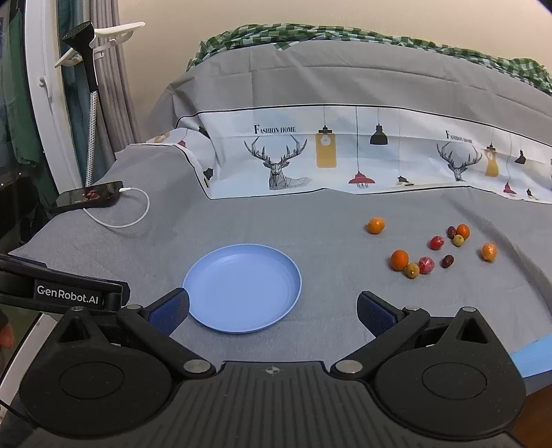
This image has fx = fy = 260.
Looking at this photo, what's the depth of point (x=219, y=437) in cm? 3.5 cm
Give me the range from the camera to point (x=206, y=342). Report lengths in cm. 34.8 cm
Can you tell how far point (x=178, y=136) is from the camera in cm? 70.8 cm
How far is point (x=223, y=186) from me, looking through this camera in cm? 74.1 cm
does the camera sit more than 84 cm from point (x=197, y=298)
Return a boolean. False
